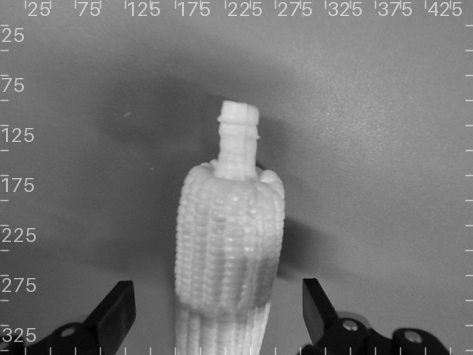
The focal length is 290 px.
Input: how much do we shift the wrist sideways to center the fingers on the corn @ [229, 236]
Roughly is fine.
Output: Right 7 mm
